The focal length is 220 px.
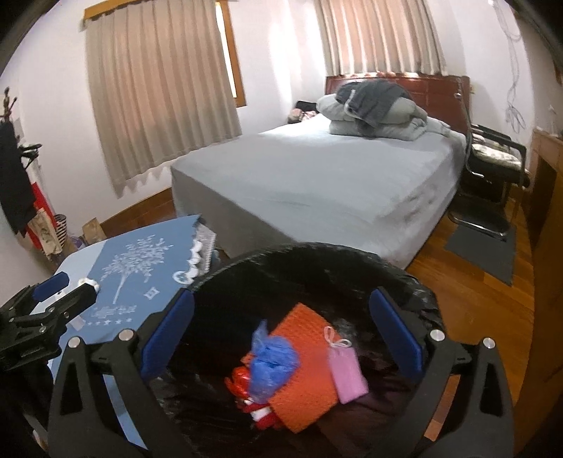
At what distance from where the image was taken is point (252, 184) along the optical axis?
0.759m

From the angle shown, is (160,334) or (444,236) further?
(444,236)

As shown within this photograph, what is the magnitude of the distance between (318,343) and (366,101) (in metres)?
1.285

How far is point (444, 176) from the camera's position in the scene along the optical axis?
86.8cm

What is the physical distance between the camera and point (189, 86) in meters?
1.688

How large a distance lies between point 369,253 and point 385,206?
11.47 inches

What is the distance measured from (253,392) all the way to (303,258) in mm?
218

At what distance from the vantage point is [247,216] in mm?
672

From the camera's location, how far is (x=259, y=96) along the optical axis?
232.1 cm

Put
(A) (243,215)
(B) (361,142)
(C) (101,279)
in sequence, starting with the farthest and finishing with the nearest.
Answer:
(B) (361,142), (A) (243,215), (C) (101,279)

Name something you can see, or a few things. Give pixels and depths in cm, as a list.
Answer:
- blue bag [272, 366]: 26.3 cm
- pink pouch [346, 373]: 23.7 cm
- orange cloth [302, 366]: 26.8 cm
- black-lined bin [404, 281]: 22.6 cm

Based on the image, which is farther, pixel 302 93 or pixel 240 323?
pixel 302 93

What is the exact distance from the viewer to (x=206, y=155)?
4.544 ft

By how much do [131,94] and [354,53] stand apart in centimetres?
236.8

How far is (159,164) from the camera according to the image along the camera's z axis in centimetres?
184.4

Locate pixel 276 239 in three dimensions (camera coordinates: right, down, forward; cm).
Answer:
(-1.7, 2.0, 57.0)

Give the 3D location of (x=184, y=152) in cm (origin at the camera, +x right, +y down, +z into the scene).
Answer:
(-101.6, -81.3, 196.5)

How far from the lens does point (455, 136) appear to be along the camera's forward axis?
1.191 m
